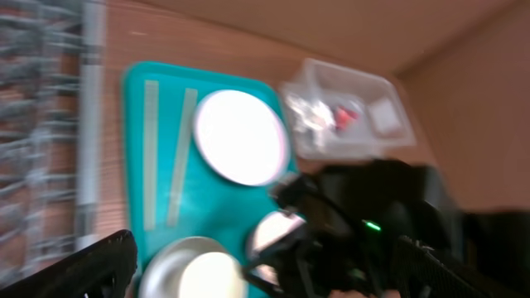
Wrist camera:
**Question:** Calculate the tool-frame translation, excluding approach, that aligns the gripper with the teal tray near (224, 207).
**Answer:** 6.7 centimeters to the left and 20.4 centimeters down.

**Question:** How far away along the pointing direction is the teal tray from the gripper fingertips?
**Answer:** Roughly 28.0 centimeters.

